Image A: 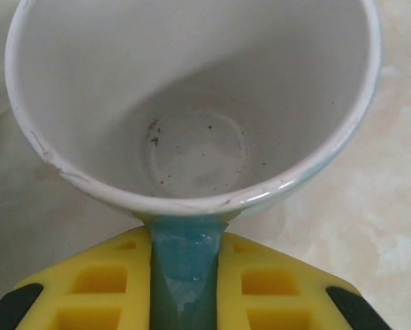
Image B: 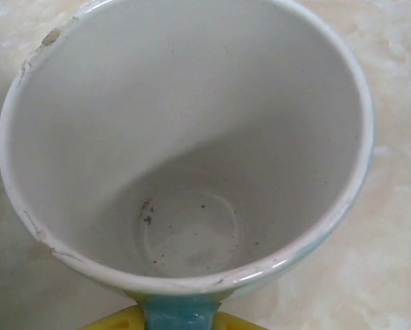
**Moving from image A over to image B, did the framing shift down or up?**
up

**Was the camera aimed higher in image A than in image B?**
no

